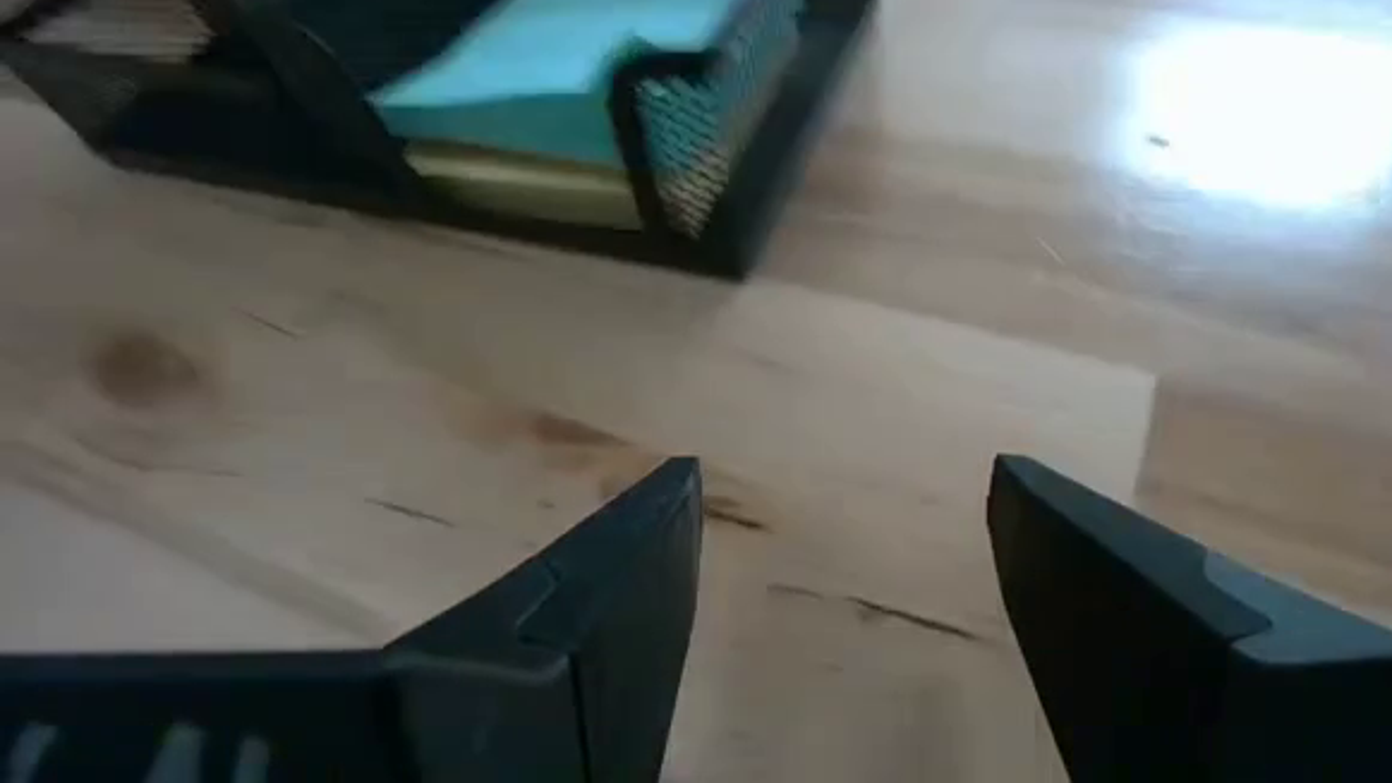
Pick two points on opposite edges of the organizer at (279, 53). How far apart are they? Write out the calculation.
True size ~ 21.0 cm
Edge pixels: (44, 98), (827, 98)
Size in the image = 827 - 44 = 783 px
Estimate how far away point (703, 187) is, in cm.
16.0
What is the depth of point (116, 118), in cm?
21.2
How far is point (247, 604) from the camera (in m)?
0.133
